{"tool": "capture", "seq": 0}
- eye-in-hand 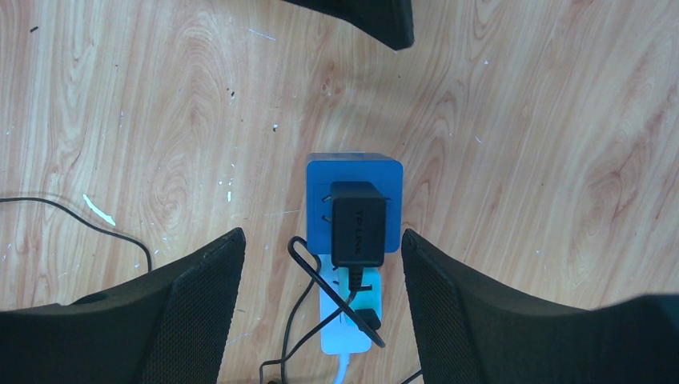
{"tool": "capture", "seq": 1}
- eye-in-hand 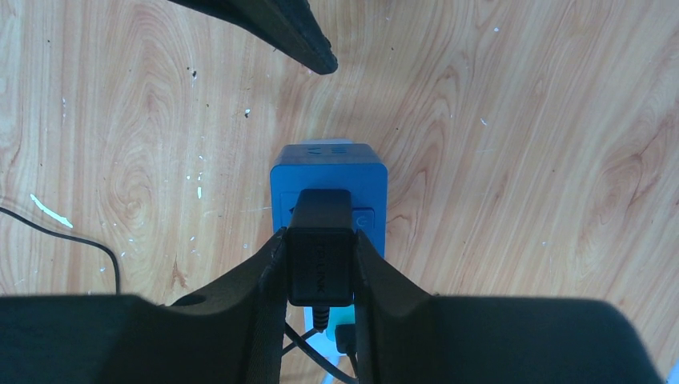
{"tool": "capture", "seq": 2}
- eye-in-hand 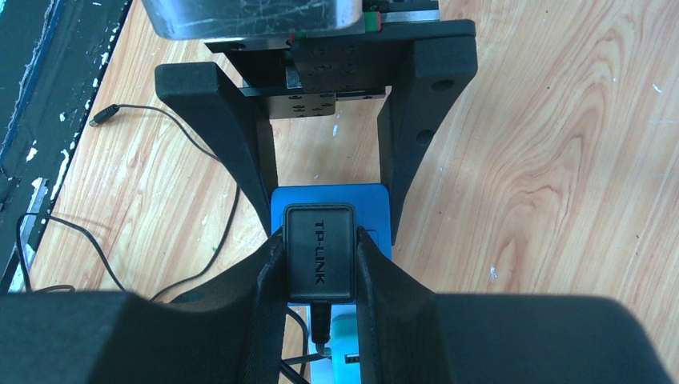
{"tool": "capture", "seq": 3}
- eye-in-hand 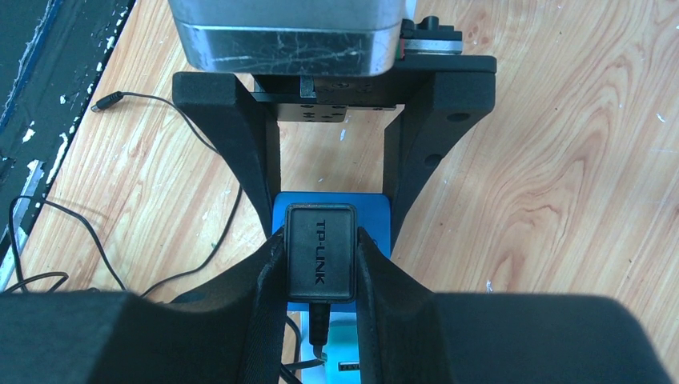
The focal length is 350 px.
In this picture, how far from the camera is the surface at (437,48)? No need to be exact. Approximately 11 cm.
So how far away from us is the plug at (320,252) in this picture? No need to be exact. The camera is 12 cm from the plug at (320,252).
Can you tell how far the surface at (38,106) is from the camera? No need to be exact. It's about 30 cm away.
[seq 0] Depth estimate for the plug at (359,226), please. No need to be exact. 16 cm, roughly.
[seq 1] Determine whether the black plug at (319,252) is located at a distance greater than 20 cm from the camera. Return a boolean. False
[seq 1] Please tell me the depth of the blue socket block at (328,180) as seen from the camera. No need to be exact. Looks like 16 cm.
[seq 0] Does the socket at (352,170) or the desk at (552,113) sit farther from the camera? That would be the desk.
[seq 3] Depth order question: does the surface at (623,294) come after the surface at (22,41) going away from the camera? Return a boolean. False
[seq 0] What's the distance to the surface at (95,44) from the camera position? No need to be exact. It's about 26 cm away.
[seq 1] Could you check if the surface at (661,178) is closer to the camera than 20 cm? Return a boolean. False
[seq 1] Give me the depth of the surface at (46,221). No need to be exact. Around 25 cm.
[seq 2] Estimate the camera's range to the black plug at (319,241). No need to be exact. Estimated at 12 cm.
